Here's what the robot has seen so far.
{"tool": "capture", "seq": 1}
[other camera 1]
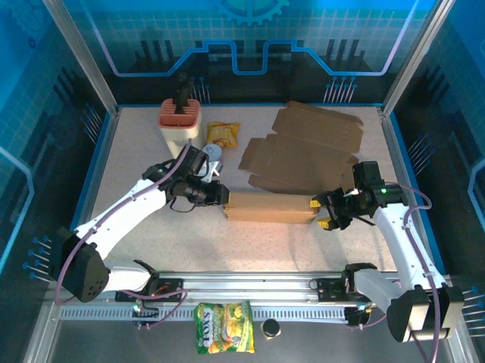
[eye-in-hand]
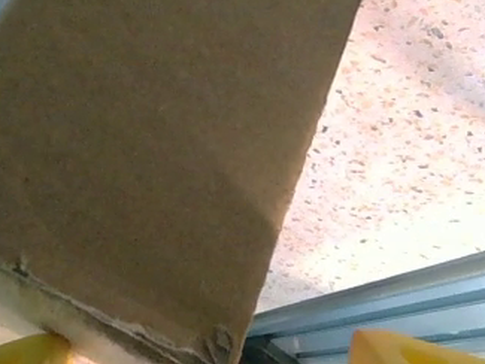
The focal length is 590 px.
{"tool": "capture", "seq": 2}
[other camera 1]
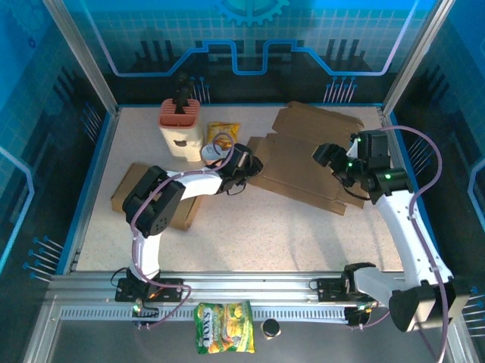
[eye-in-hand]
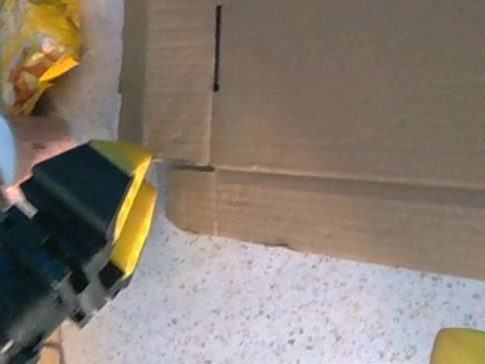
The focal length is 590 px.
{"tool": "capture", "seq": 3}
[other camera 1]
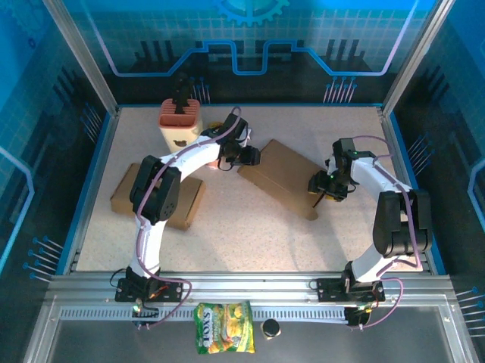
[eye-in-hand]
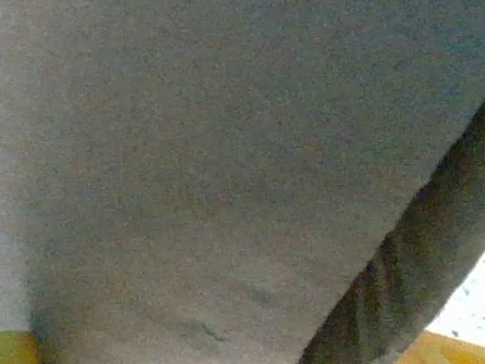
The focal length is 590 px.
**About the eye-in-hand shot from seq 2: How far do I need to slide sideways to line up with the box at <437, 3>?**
right: 12.3 cm

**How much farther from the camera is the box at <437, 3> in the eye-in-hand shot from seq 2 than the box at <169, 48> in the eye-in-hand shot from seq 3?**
22.4 cm

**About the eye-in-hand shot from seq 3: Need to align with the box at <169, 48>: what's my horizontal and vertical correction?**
left: 0.6 cm; up: 4.8 cm

